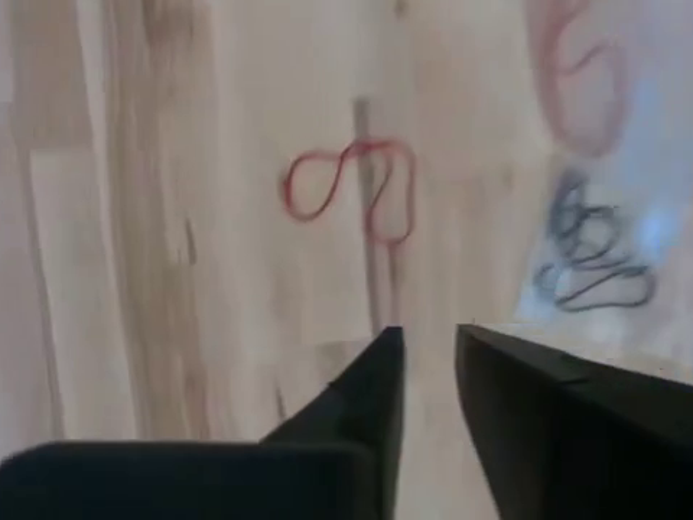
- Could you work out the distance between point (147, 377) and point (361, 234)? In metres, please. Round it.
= 0.18
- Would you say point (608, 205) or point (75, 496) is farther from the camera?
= point (608, 205)
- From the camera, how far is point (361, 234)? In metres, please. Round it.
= 0.32
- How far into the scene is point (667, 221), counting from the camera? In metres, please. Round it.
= 0.31
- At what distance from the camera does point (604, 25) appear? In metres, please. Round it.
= 0.30
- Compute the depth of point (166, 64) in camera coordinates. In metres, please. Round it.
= 0.32
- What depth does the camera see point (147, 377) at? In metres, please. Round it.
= 0.34
